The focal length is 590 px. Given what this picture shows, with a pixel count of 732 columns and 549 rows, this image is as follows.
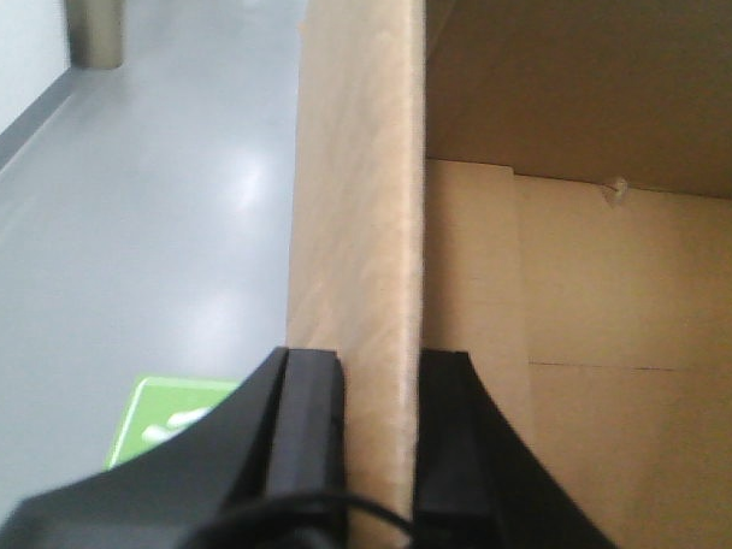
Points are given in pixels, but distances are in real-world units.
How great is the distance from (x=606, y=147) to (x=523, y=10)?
13.5 centimetres

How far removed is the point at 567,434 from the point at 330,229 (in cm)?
24.7

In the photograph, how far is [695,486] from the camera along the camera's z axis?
34.5 centimetres

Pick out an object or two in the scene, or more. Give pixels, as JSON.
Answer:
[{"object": "grey post", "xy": [93, 28]}]

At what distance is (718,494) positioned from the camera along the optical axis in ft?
1.135

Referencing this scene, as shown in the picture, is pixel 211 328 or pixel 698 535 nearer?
pixel 698 535

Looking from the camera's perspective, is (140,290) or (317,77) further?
(140,290)

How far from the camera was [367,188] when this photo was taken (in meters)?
0.114

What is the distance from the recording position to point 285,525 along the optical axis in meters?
0.073

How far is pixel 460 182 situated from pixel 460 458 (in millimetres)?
301

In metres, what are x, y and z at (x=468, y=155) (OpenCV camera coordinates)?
(0.064, -0.075, 0.371)

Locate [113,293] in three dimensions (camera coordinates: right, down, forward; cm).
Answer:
(-64.3, 4.7, 151.2)

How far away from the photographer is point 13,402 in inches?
51.48

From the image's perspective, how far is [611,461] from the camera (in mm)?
340

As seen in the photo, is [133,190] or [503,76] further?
[133,190]

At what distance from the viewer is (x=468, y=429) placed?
9.2cm

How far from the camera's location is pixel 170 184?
1814mm
